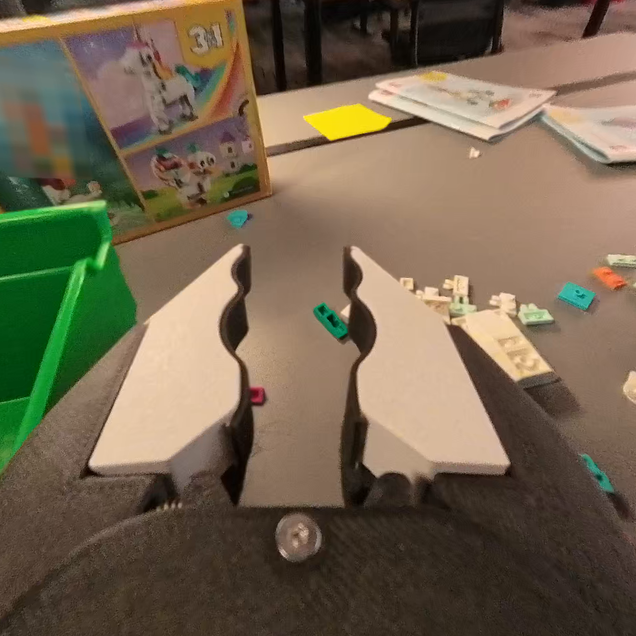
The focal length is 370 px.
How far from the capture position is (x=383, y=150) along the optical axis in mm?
365

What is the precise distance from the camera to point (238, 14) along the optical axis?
8.35 inches

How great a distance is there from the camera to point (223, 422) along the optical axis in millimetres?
71

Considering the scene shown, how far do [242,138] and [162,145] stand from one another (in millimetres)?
59

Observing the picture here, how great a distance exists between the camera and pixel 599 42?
0.574m

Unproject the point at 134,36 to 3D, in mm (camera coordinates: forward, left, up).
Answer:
(196, 108, 165)

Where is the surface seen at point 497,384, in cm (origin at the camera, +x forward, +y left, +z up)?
(8.1, -3.8, -1.4)

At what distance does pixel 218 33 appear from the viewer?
0.214 m

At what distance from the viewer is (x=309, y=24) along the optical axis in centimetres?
190.8

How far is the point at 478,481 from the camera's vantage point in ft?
0.213

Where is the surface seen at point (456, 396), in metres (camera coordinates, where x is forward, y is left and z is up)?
(0.078, -0.028, -0.016)

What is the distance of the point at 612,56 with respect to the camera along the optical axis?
527mm

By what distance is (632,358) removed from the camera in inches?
8.14

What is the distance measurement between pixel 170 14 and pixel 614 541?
0.283 meters
